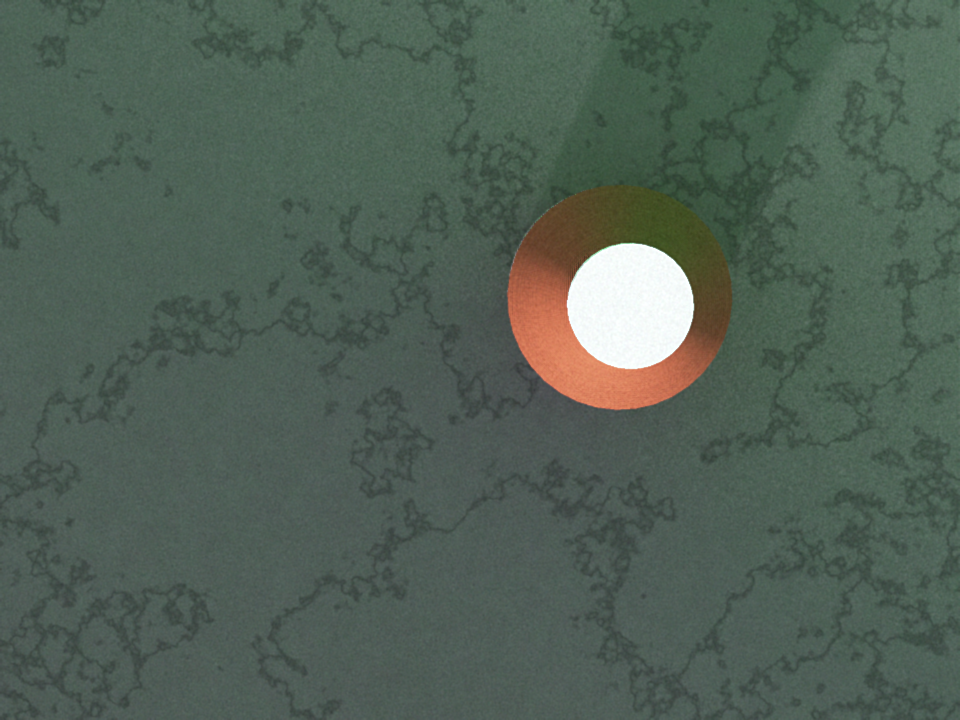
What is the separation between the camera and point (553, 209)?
2.997 ft

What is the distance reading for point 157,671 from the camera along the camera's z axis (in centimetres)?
106.1

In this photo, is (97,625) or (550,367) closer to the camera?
(550,367)

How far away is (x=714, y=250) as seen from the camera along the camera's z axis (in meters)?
0.909

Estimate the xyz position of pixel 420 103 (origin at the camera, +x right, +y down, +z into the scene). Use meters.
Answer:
(-0.018, -0.079, 1.052)

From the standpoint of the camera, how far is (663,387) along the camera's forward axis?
0.906 m

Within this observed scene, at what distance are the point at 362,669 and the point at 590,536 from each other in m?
0.082

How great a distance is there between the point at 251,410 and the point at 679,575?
0.463ft

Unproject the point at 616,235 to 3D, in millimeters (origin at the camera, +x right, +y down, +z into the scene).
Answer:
(35, -32, 879)

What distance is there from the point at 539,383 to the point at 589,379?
159mm

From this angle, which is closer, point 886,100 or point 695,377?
point 695,377

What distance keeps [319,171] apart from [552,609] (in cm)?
15.3

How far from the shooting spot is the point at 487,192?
1.053 m

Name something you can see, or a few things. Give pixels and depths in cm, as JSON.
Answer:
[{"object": "bottle", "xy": [619, 296], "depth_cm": 82.3}]

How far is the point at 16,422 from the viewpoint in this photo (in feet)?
3.471

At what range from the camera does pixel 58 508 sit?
105.9cm

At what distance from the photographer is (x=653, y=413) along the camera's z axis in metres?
1.055
